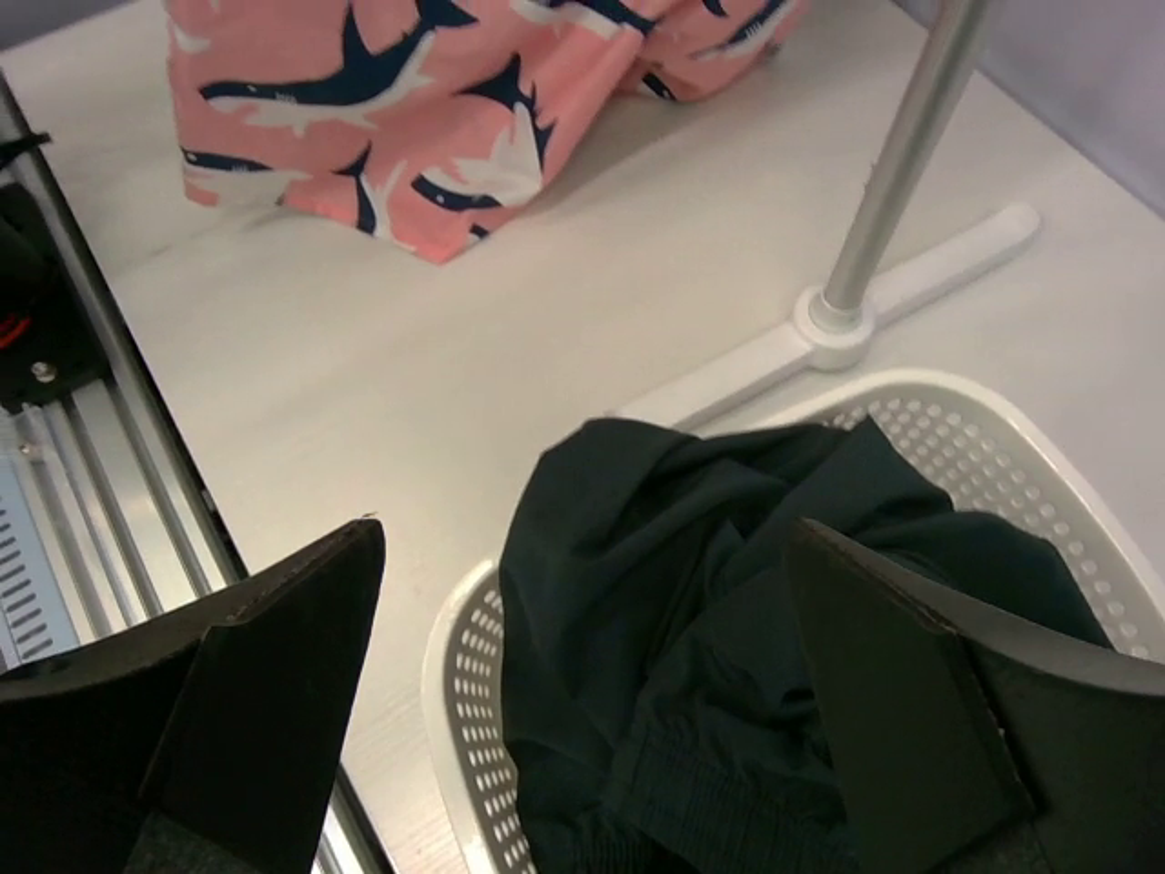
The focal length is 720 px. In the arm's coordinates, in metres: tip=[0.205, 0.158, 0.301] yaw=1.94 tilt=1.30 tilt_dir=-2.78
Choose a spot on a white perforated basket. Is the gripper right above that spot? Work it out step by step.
White perforated basket: at (952, 426)
Spot straight below the gripper: (585, 659)
Error right in the image ≈ 0.215 m
Error up in the image ≈ 0.134 m
Image right, in the arm's axes = (cos(yaw), sin(yaw)) = (cos(1.94), sin(1.94)) = (-0.361, 0.933)
Image up, in the arm's axes = (-sin(yaw), cos(yaw)) = (-0.933, -0.361)
Move = error right × image right + error up × image up = 0.215 × (-0.361, 0.933) + 0.134 × (-0.933, -0.361) = (-0.203, 0.152) m
New position = tip + move = (0.205, 0.158) + (-0.203, 0.152) = (0.002, 0.310) m
Length of the move = √((-0.203)² + 0.152²) = 0.254 m
Lined up (within 0.02 m)? 0.254 ≥ 0.02, so no
